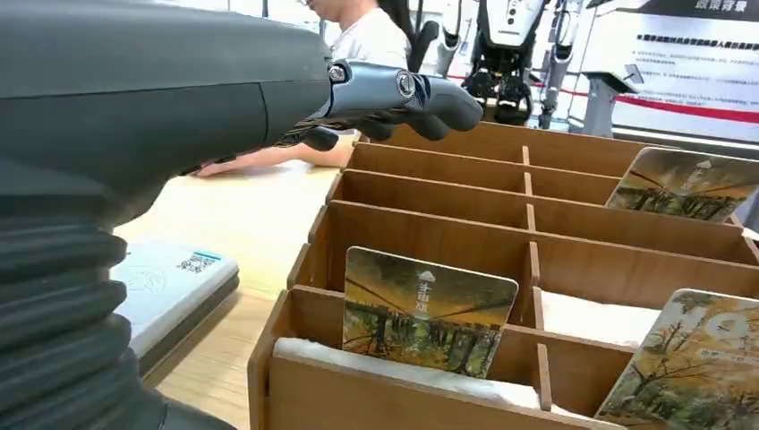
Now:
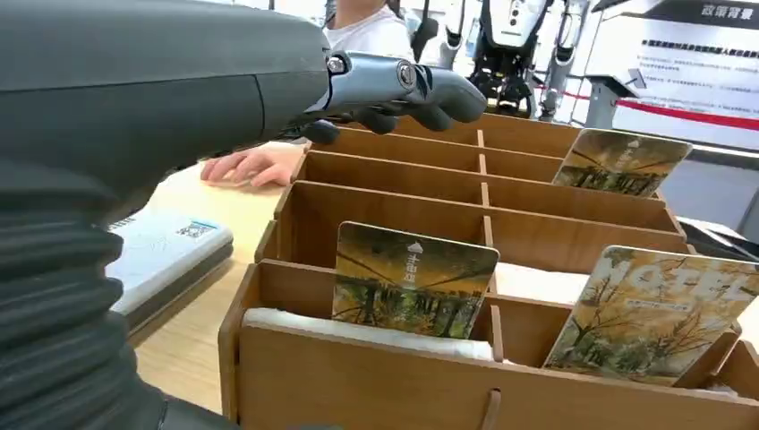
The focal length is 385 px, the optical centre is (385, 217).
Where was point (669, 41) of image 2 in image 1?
[663, 35]
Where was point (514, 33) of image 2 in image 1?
[512, 32]
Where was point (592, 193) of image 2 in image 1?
[655, 217]
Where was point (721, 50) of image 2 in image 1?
[717, 43]
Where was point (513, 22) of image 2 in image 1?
[510, 21]
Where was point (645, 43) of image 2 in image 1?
[640, 38]
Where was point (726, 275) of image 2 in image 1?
out of view
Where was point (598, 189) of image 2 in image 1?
[660, 213]
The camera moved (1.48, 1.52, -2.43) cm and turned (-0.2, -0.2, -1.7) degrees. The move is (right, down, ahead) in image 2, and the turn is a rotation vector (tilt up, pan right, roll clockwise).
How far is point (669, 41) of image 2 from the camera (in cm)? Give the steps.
Match in image 1: (663, 35)
Lens distortion: small
Without the rotation = (663, 35) rotated by (0.2, 0.2, 1.7) degrees = (671, 41)
Shift in x = 671 - 669 = 2 px, too small to triangulate
Depth ≈ 377.5 cm
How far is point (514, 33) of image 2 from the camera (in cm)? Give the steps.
Match in image 1: (512, 32)
Lens distortion: small
Without the rotation = (512, 32) rotated by (0.2, 0.2, 1.7) degrees = (519, 34)
Shift in x = 519 - 514 = 5 px, too small to triangulate
Depth ≈ 164.3 cm
